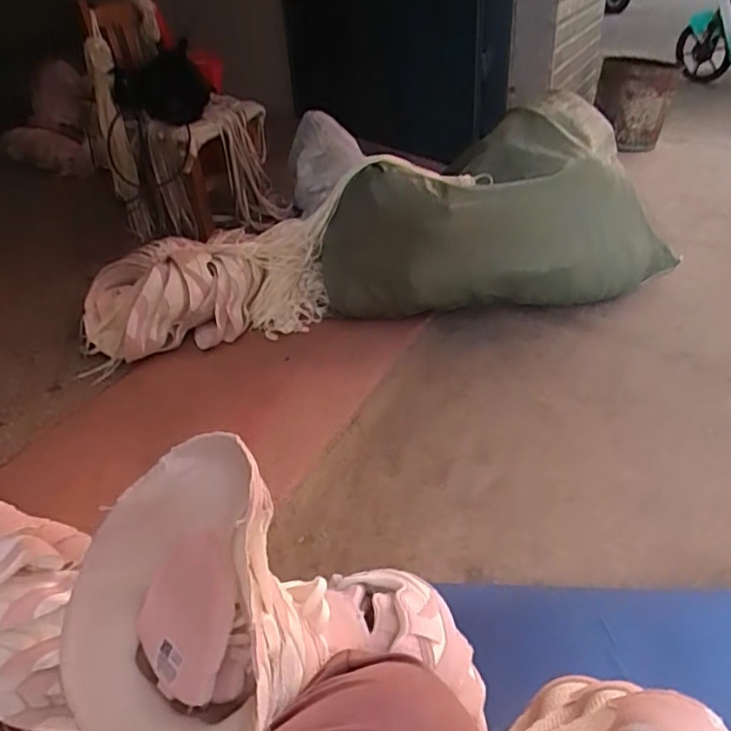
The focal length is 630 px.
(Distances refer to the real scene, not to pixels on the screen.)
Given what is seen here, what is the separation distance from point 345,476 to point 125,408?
0.537m

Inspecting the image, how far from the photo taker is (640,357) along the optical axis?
1397 millimetres

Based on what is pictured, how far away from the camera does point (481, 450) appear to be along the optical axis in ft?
3.619

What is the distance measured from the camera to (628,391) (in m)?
1.279

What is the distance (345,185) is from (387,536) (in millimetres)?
736

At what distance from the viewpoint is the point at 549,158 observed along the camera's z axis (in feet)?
4.493

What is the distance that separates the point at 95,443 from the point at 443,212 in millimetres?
838

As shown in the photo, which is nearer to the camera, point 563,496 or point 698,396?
point 563,496

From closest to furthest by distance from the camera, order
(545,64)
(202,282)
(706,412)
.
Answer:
(706,412) → (202,282) → (545,64)

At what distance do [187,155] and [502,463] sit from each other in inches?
48.79

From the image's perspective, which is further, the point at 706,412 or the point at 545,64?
the point at 545,64

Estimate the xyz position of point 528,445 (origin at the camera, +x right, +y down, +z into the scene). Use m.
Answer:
(0.282, 0.139, 1.100)

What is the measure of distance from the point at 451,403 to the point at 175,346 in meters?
0.628

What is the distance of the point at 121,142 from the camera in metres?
1.947

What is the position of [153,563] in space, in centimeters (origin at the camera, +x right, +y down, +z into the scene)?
(-14.9, 13.9, 44.6)

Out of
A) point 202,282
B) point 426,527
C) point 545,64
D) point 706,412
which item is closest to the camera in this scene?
point 426,527

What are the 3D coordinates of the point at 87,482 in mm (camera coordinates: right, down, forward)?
(-521, 219, 1187)

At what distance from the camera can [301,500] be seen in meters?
1.023

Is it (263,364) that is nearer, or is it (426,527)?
(426,527)

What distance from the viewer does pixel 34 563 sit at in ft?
2.206

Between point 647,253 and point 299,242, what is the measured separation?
795mm

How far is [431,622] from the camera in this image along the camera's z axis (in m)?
0.531

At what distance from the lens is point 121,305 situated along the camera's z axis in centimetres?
148.0
